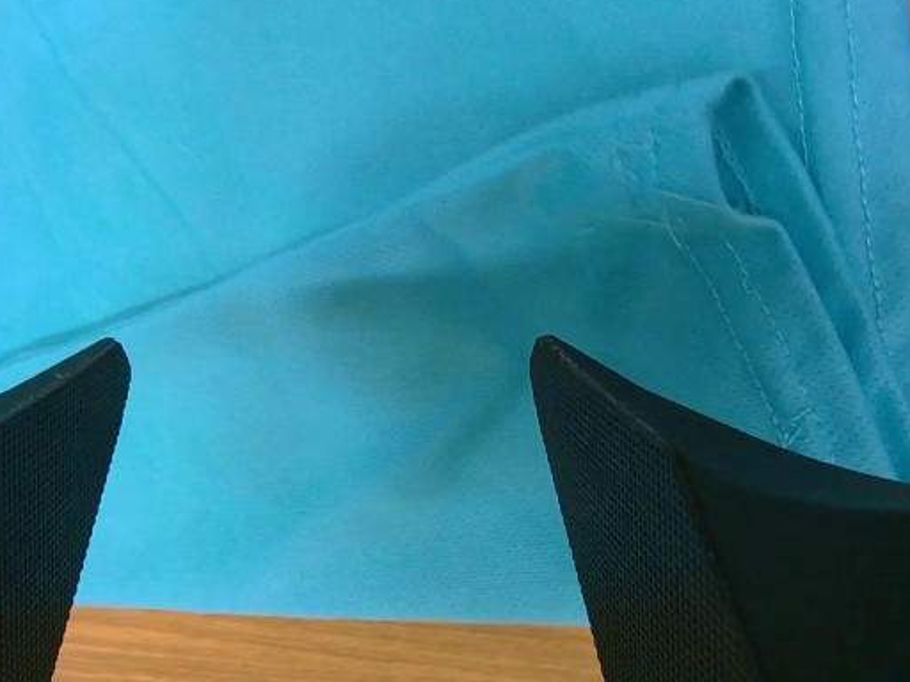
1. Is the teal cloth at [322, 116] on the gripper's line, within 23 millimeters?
yes
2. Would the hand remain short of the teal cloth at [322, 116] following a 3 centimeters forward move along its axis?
yes
